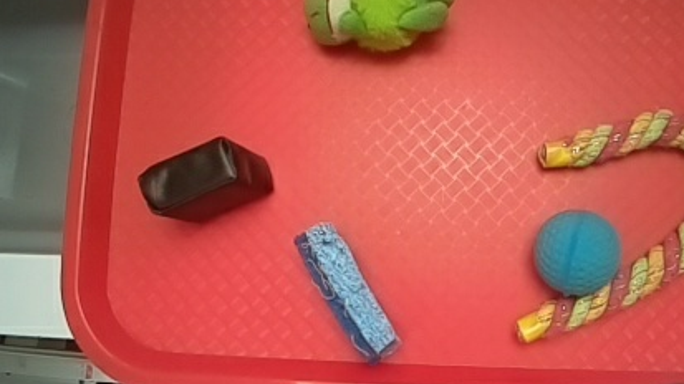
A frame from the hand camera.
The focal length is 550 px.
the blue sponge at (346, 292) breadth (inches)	0.8
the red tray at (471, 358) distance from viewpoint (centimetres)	28.7
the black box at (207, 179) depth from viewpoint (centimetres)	25.5
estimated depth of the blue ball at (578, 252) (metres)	0.261
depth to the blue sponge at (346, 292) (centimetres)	26.4
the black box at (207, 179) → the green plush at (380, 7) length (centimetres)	11.9
